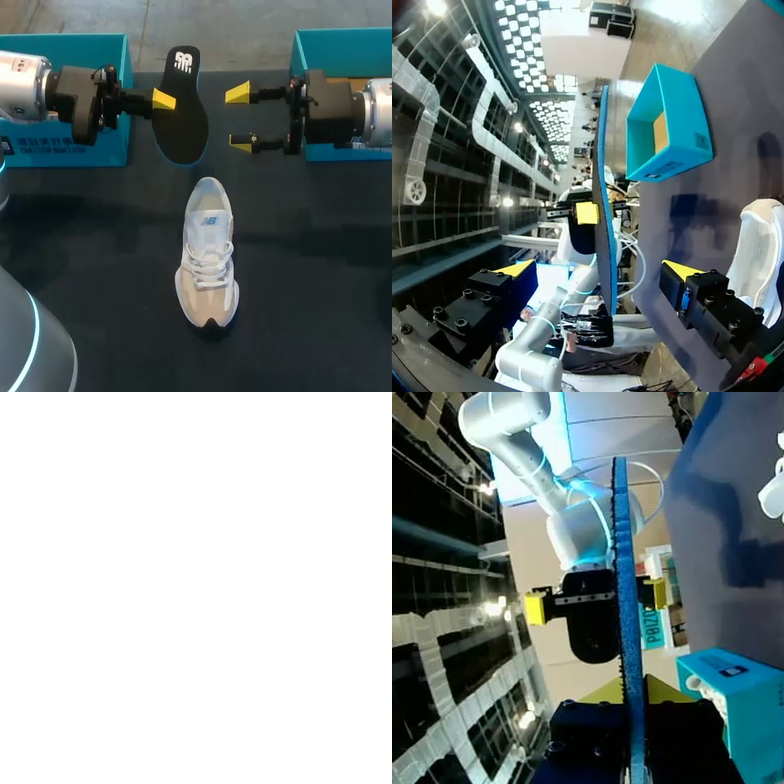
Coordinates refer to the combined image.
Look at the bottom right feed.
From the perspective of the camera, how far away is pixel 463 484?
19.395ft

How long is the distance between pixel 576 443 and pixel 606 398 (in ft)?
2.081

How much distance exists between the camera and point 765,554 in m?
0.395

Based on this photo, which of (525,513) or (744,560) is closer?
(744,560)

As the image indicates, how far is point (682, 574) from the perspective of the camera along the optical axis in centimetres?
96.2

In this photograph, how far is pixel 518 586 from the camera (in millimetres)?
2331

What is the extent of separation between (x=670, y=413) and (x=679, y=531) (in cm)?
211.9

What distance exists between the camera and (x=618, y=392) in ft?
7.051

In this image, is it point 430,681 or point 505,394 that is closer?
point 505,394

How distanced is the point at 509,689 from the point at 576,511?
26.962 feet

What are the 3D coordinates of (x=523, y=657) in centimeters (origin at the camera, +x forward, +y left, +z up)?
(781.4, 209.9, -217.3)

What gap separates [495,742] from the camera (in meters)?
6.228

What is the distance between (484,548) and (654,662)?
6.139 metres

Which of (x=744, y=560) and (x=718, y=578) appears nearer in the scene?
(x=744, y=560)

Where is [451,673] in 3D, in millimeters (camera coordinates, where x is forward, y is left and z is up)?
(5290, 3325, -1993)

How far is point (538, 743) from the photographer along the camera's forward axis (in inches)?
315.27

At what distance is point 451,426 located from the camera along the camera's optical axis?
4.799 metres
